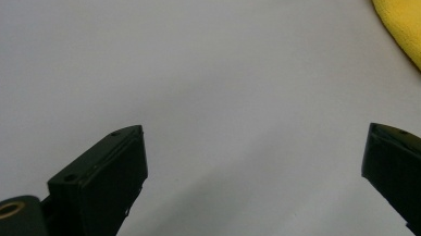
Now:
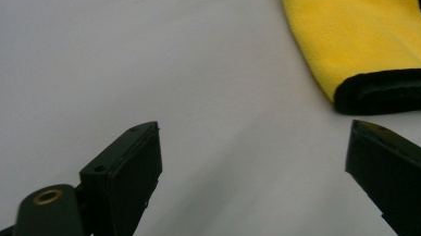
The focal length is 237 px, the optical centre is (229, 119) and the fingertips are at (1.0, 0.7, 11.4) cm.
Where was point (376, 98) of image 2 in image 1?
out of view
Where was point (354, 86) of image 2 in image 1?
out of view
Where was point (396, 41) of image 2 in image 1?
out of view
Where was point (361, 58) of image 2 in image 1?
out of view
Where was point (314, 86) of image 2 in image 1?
[412, 67]
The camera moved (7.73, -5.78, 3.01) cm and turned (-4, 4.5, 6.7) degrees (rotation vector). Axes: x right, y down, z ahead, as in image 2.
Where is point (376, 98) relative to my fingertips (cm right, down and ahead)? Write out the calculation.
Same point in image 1: out of view, so can't triangulate
Depth ≈ 18.9 cm
Right of the camera = (x - centre x) × depth / focal length = (376 - 229) × 18.9 / 237 = 11.7 cm
Down from the camera = (y - centre y) × depth / focal length = (98 - 119) × 18.9 / 237 = -1.7 cm
From the fingertips = (right, down, depth) - fingertips = (11.7, -1.7, 18.9) - (1.0, 0.7, 11.4) = (10.7, -2.4, 7.5) cm
Would closing now pinch that exact spot? no
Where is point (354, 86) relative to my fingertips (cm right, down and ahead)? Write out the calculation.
Same point in image 1: out of view, so can't triangulate
Depth ≈ 18.5 cm
Right of the camera = (x - centre x) × depth / focal length = (354 - 229) × 18.5 / 237 = 9.8 cm
Down from the camera = (y - centre y) × depth / focal length = (86 - 119) × 18.5 / 237 = -2.6 cm
From the fingertips = (right, down, depth) - fingertips = (9.8, -2.6, 18.5) - (1.0, 0.7, 11.4) = (8.8, -3.3, 7.1) cm
Would closing now pinch that exact spot? no
